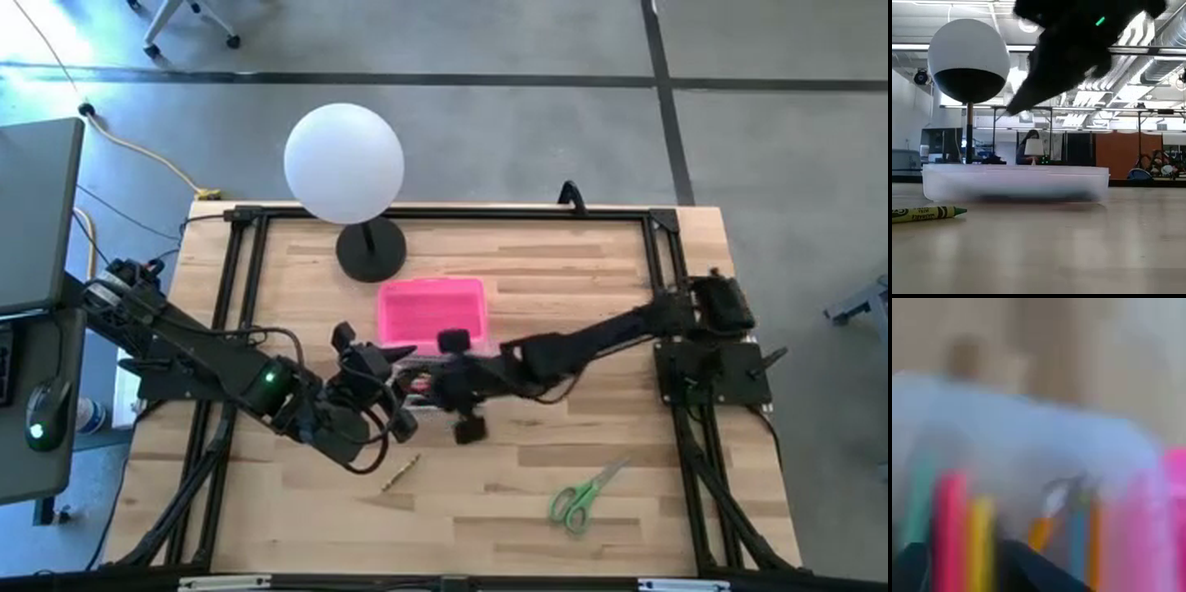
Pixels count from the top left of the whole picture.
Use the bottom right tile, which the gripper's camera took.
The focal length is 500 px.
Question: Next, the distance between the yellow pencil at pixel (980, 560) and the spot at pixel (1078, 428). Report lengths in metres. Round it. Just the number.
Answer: 0.07

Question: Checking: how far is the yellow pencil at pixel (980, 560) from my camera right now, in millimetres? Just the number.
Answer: 201

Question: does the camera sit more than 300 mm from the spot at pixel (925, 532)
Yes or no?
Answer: no

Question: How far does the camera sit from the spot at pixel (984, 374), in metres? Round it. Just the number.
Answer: 0.26

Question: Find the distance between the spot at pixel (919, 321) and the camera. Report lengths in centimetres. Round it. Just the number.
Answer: 25

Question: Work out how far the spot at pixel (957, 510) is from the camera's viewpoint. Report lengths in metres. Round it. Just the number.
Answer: 0.21

